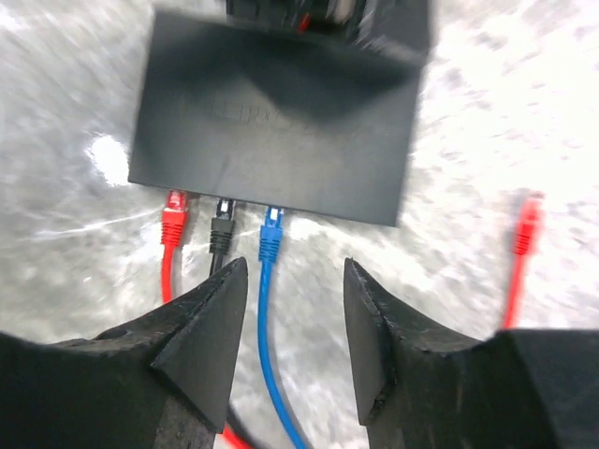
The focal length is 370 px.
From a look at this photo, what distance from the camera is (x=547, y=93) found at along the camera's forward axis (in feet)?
0.82

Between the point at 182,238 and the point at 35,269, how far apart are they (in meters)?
0.09

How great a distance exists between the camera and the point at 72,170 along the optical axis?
0.739 feet

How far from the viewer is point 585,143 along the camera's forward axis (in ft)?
0.83

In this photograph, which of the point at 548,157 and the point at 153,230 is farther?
the point at 548,157

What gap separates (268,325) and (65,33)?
0.22 m

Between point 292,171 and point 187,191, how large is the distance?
60 millimetres

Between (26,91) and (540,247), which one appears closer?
(26,91)

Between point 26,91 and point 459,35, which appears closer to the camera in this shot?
point 26,91

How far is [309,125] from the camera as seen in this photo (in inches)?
8.35

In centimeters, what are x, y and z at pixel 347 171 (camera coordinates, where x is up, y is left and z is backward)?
(3.0, -2.4, -21.5)

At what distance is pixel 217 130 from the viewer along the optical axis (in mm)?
208

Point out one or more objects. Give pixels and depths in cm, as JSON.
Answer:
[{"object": "black plug", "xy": [222, 225], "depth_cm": 21.7}]

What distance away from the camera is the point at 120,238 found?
0.23 meters

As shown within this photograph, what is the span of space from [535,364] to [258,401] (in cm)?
23.6

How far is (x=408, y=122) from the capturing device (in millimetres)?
217

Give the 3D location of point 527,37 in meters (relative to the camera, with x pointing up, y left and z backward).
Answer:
(0.126, -0.151, -0.248)

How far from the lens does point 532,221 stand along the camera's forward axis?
0.769 feet
